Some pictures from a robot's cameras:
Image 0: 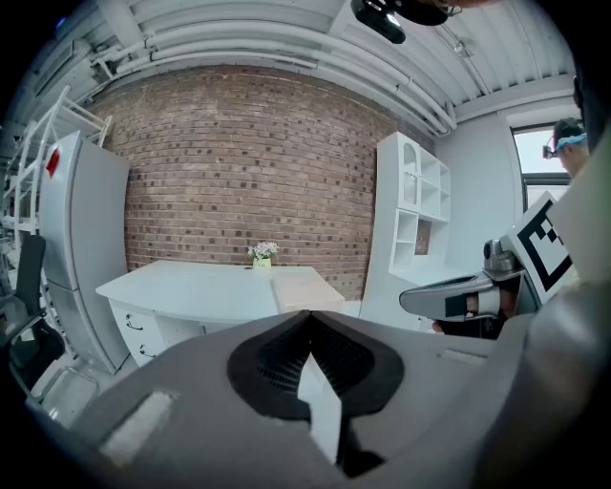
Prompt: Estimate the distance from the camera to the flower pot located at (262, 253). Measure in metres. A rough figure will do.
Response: About 0.88 meters

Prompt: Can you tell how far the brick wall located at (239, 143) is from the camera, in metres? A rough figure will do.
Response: About 0.88 meters

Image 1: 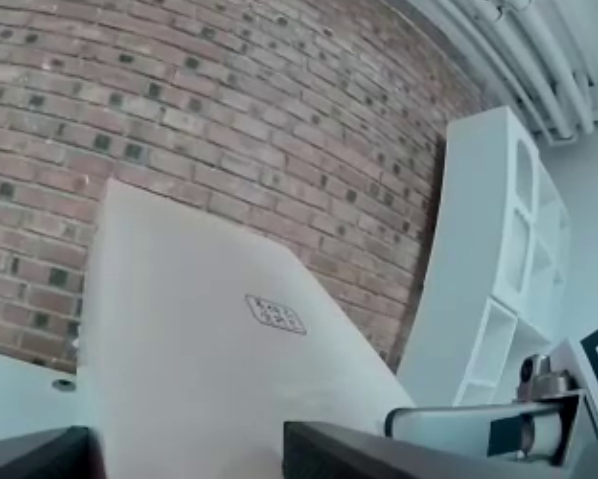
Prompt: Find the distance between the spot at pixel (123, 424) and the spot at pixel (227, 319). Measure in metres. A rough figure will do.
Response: About 0.07 meters

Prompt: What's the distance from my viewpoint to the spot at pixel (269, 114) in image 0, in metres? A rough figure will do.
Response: About 0.90 meters

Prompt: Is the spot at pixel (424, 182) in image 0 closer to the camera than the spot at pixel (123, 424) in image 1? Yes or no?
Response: No

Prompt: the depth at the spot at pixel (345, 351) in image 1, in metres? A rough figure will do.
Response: About 0.17 meters

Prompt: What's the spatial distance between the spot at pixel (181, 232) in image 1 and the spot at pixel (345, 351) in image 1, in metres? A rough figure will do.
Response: About 0.12 meters

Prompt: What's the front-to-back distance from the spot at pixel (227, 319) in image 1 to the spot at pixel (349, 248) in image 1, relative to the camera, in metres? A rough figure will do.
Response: About 0.84 meters

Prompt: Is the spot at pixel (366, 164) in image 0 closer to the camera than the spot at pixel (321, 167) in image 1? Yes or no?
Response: No

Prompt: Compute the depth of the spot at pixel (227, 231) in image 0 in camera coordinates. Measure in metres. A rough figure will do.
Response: About 0.94 meters

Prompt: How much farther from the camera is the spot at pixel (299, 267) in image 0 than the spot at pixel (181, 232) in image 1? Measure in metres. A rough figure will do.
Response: 0.93 meters

